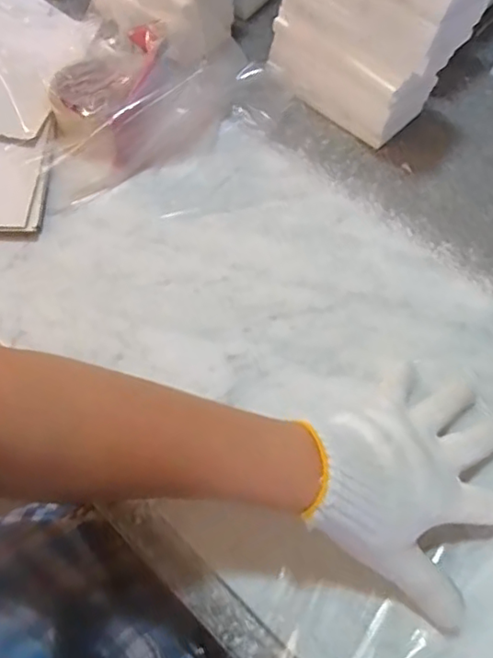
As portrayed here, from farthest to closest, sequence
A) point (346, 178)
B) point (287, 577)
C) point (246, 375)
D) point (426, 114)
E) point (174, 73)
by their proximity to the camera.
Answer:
point (426, 114) → point (346, 178) → point (174, 73) → point (246, 375) → point (287, 577)

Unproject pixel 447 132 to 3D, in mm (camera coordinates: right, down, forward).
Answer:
(208, -205, 625)

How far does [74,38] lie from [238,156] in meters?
0.223

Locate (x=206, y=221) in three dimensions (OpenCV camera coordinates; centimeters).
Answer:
(-3.6, -9.6, 52.5)

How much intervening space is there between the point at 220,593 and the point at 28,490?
0.517 ft

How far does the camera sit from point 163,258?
50.4cm

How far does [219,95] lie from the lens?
22.18 inches

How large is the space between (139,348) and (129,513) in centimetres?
12.0

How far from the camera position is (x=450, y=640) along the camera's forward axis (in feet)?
1.329

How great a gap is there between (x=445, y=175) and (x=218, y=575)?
1.365ft

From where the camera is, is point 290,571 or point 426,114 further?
point 426,114

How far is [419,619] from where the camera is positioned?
0.405 m

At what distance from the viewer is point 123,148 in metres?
0.519

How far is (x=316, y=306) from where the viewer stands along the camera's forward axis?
49.8 centimetres

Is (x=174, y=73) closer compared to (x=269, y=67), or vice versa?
(x=174, y=73)

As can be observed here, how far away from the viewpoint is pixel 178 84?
51.0 cm

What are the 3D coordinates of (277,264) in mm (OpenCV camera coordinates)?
(26, -56, 510)

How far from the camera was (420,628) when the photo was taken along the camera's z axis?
403 millimetres

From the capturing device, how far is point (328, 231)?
53.4cm

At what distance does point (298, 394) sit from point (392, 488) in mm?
112

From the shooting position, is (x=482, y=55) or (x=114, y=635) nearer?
(x=114, y=635)

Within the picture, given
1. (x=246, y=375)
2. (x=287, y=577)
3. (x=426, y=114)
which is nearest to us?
(x=287, y=577)

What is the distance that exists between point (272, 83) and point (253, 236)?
7.80 inches
